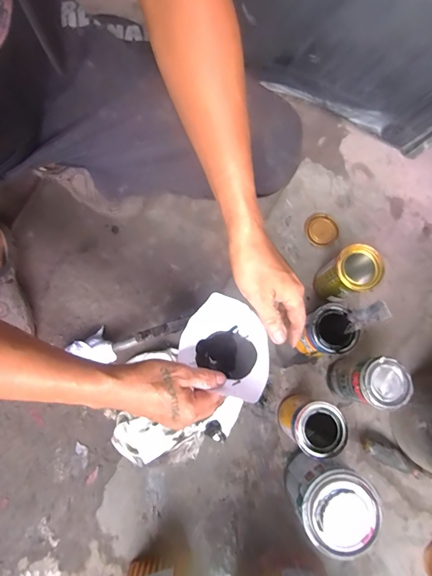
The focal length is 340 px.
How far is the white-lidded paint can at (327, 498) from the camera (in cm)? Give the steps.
Edge pixels: (298, 450), (352, 560)
Real size: about 18.2 cm
Apparent size = sqrt((352 - 298)^2 + (560 - 450)^2) = 123 px
Distance from the camera = focal length * real size / apparent size = 340 * 18.2 / 123 = 50.3 cm
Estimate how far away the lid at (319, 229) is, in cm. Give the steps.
Edge pixels: (304, 230), (338, 230)
Real size: about 6.7 cm
Apparent size = 338 - 304 = 34 px
Distance from the camera = focal length * real size / apparent size = 340 * 6.7 / 34 = 67.0 cm
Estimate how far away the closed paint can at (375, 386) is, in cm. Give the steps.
Edge pixels: (327, 383), (413, 383)
Real size: about 13.7 cm
Apparent size = 413 - 327 = 86 px
Distance from the camera = focal length * real size / apparent size = 340 * 13.7 / 86 = 54.2 cm
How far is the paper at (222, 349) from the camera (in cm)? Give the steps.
Edge pixels: (189, 319), (268, 378)
Real size: about 12.8 cm
Apparent size = sqrt((268 - 189)^2 + (378 - 319)^2) = 99 px
Distance from the camera = focal length * real size / apparent size = 340 * 12.8 / 99 = 44.0 cm
